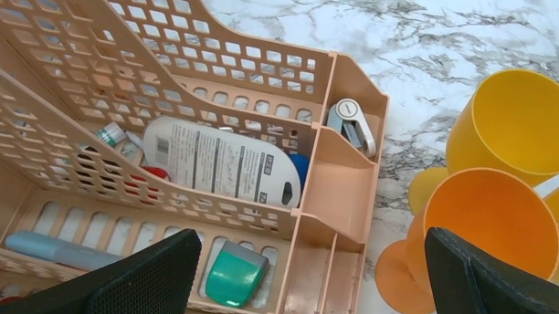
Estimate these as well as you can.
What is the current distance between the fingertips and the orange disc at pixel (403,294)?
Answer: about 254 mm
Left or right of the claw is the peach organizer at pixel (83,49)?
Answer: left
remaining TCP advance to the peach organizer?
Answer: about 195 mm
